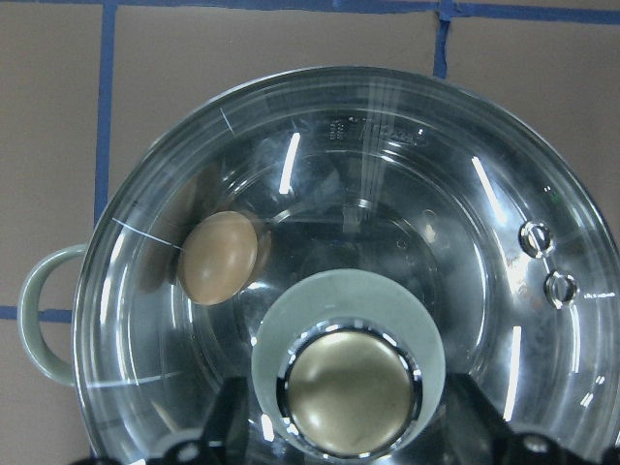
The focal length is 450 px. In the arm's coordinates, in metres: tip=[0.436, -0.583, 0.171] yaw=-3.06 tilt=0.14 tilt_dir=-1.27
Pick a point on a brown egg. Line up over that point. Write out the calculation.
Brown egg: pixel (218, 254)
Spot straight below the gripper: (345, 394)
Error right in the picture ≈ -0.068 m
Error up in the picture ≈ 0.049 m
Picture right, in the arm's axes = (cos(yaw), sin(yaw)) = (cos(-3.06), sin(-3.06)) = (-0.997, -0.082)
Picture up, in the arm's axes = (-sin(yaw), cos(yaw)) = (0.082, -0.997)
Move = error right * picture right + error up * picture up = -0.068 * (-0.997, -0.082) + 0.049 * (0.082, -0.997) = (0.072, -0.043) m
New position = tip + move = (0.436, -0.583) + (0.072, -0.043) = (0.508, -0.626) m
Distance to move = sqrt(0.072^2 + (-0.043)^2) = 0.084 m
Lined up before moving (within 0.02 m)? 0.084 >= 0.02, so no
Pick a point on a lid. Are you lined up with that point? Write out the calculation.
Lid: pixel (392, 176)
Spot straight below the gripper: (345, 394)
Error right in the picture ≈ 0.034 m
Error up in the picture ≈ 0.092 m
Picture right, in the arm's axes = (cos(yaw), sin(yaw)) = (cos(-3.06), sin(-3.06)) = (-0.997, -0.082)
Picture up, in the arm's axes = (-sin(yaw), cos(yaw)) = (0.082, -0.997)
Move = error right * picture right + error up * picture up = 0.034 * (-0.997, -0.082) + 0.092 * (0.082, -0.997) = (-0.026, -0.095) m
New position = tip + move = (0.436, -0.583) + (-0.026, -0.095) = (0.410, -0.678) m
Distance to move = sqrt((-0.026)^2 + (-0.095)^2) = 0.098 m
Lined up (within 0.02 m)? 0.098 >= 0.02, so no
